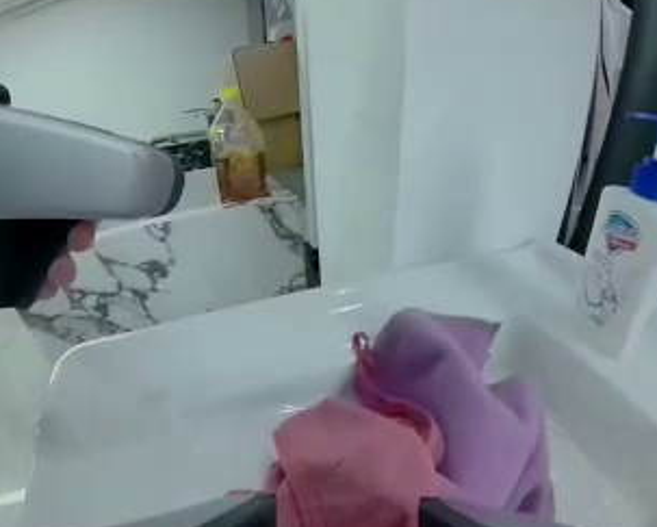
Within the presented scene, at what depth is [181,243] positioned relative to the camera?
1.488 feet

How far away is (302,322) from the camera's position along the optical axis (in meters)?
0.233

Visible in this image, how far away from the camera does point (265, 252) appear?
1.667 ft

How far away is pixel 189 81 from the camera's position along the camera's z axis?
3.164 metres

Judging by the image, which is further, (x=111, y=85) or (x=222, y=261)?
(x=111, y=85)

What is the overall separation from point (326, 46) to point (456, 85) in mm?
165

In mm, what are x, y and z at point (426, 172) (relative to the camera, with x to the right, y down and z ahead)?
(77, -75, 260)

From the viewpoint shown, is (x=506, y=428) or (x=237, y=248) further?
(x=237, y=248)

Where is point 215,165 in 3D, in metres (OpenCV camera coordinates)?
(-0.172, -0.154, 0.503)

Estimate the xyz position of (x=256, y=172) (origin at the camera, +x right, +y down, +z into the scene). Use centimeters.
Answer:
(-10.9, -14.2, 51.0)

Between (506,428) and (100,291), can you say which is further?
(100,291)

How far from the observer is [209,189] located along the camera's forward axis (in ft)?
2.751

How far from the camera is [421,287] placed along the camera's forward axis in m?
0.265

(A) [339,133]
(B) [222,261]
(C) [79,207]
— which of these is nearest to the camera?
(C) [79,207]

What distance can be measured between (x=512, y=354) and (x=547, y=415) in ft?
0.188

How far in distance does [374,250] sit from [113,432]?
0.848ft

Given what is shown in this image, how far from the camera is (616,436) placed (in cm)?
15.8

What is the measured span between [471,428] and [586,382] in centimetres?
12.3

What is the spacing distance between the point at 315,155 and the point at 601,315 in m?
0.366

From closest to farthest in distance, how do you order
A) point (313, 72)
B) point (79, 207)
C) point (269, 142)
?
point (79, 207), point (313, 72), point (269, 142)

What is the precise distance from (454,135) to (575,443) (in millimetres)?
260

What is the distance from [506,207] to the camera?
30.6 centimetres

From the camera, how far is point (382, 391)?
0.616 ft
